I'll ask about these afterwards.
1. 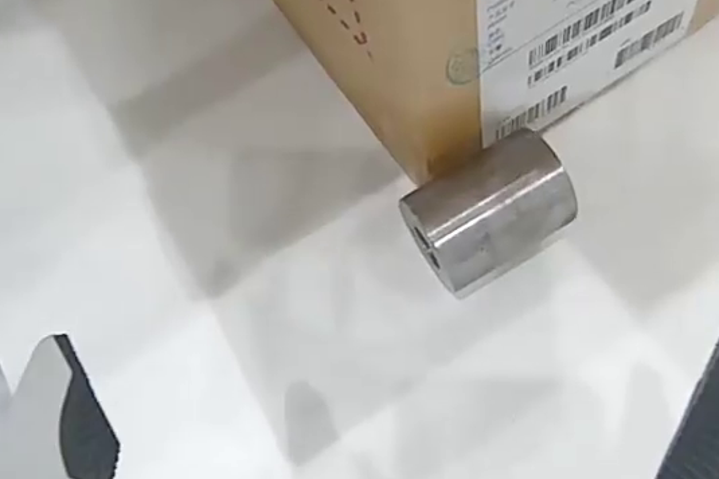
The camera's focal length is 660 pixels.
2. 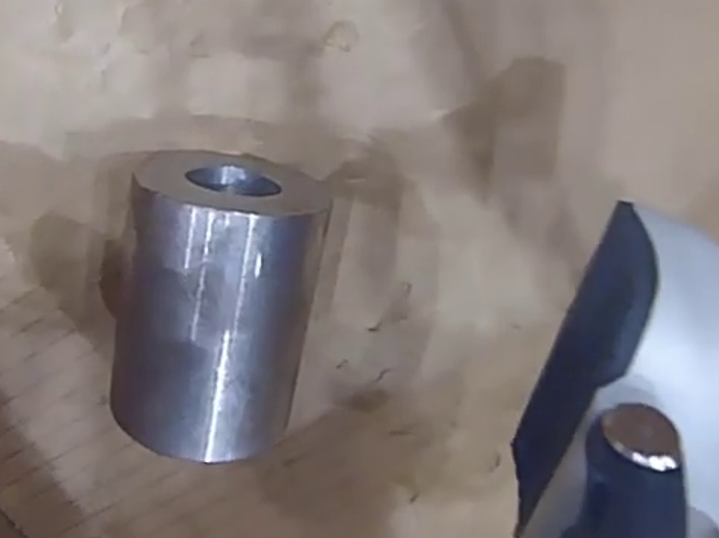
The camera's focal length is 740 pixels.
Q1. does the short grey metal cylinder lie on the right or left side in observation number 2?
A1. left

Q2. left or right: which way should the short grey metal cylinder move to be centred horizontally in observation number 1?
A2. left

